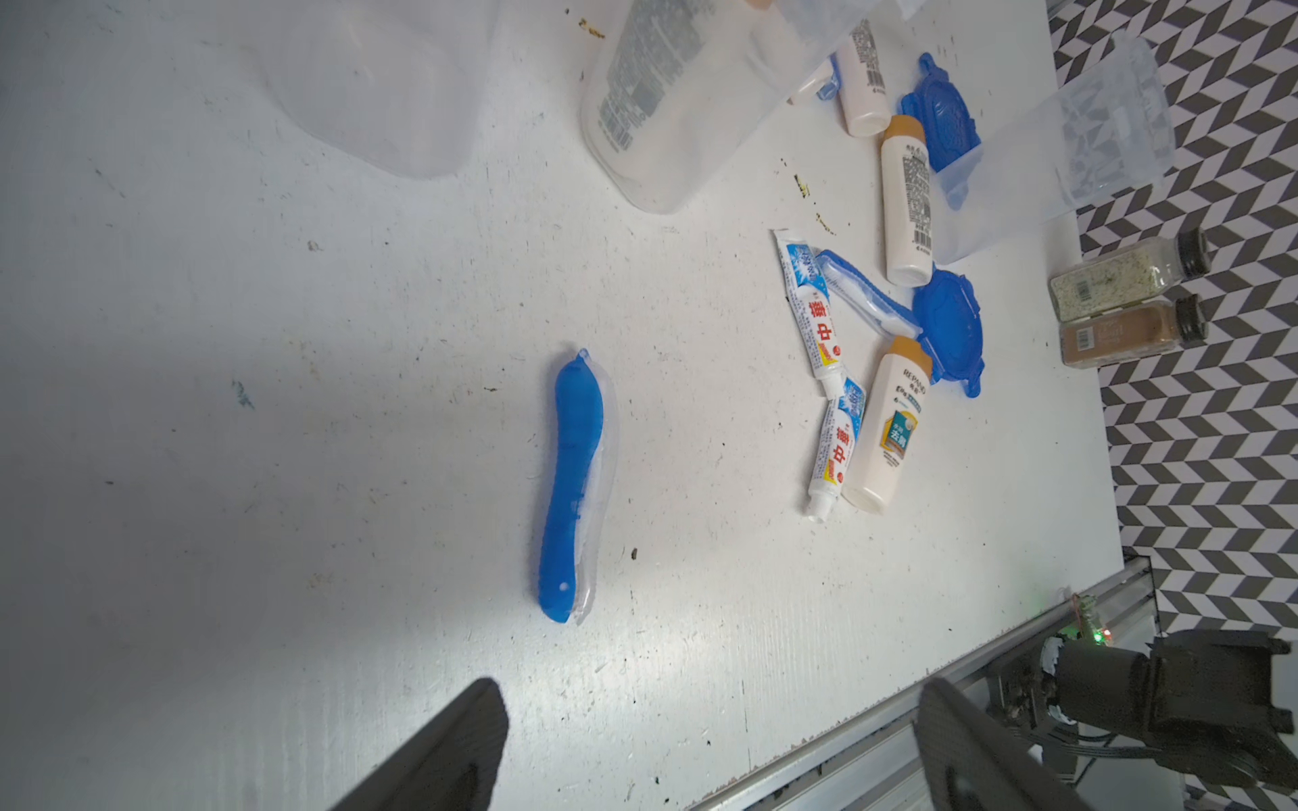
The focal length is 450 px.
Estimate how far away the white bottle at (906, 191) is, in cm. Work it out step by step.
Physical size ≈ 12.8 cm
Opposite edges: (902, 114), (911, 287)
Apparent size = √((911 − 902)² + (287 − 114)²) = 173 px
Distance = focal length × physical size / apparent size = 450 × 12.8 / 173 = 33.3 cm
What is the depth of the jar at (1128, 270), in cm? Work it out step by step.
Physical size ≈ 5.4 cm
Opposite edges: (1120, 248), (1140, 301)
Apparent size = √((1140 − 1120)² + (301 − 248)²) = 57 px
Distance = focal length × physical size / apparent size = 450 × 5.4 / 57 = 42.6 cm
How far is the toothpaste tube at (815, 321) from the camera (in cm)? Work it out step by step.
Physical size ≈ 10.7 cm
Opposite edges: (788, 230), (838, 396)
Apparent size = √((838 − 788)² + (396 − 230)²) = 173 px
Distance = focal length × physical size / apparent size = 450 × 10.7 / 173 = 27.8 cm
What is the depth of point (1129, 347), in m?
0.459
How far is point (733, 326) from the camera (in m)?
0.267
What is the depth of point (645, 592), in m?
0.220
